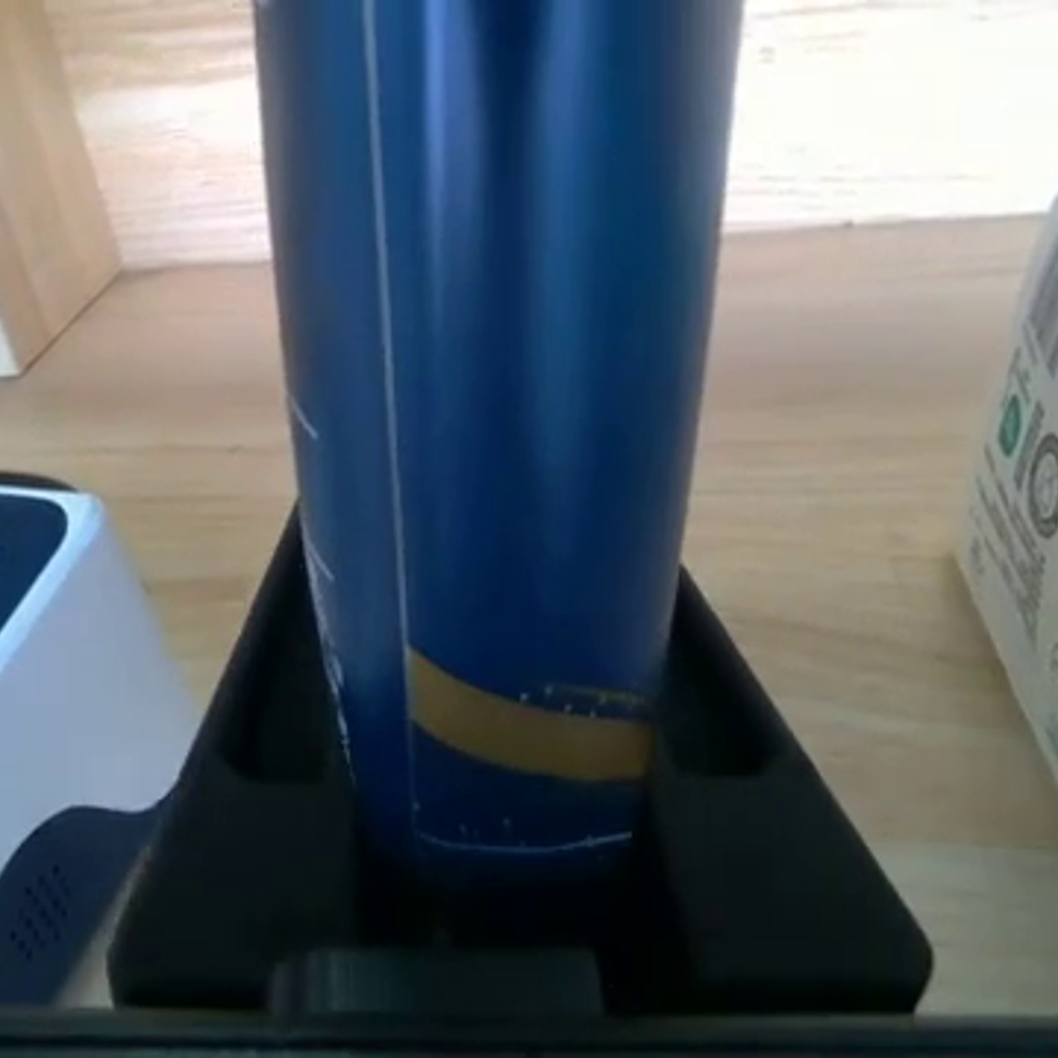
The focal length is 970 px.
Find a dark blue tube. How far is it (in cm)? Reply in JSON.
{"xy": [498, 130], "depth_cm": 4.8}
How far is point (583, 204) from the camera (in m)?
0.05
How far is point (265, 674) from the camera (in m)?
0.09
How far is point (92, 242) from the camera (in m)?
0.41
